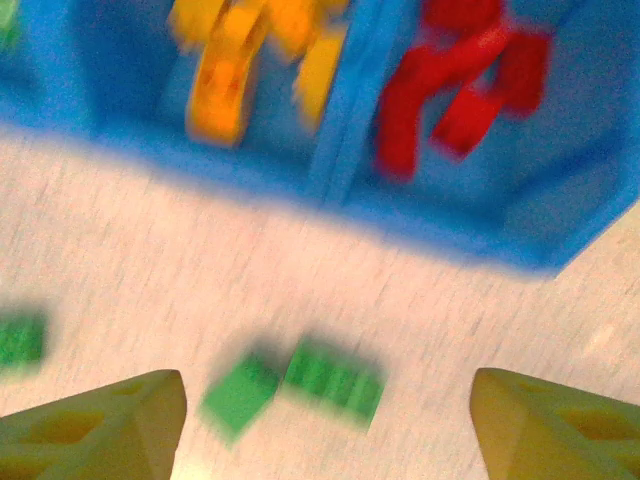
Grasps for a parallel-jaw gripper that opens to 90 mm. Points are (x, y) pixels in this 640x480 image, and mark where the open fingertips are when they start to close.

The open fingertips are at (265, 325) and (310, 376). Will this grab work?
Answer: No

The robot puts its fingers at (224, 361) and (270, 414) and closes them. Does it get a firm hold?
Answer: Yes

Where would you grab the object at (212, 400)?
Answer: [[214, 362], [272, 419]]

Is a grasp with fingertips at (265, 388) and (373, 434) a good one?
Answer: No

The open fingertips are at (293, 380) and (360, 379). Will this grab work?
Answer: No

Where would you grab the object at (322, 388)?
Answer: [[316, 419], [346, 345]]

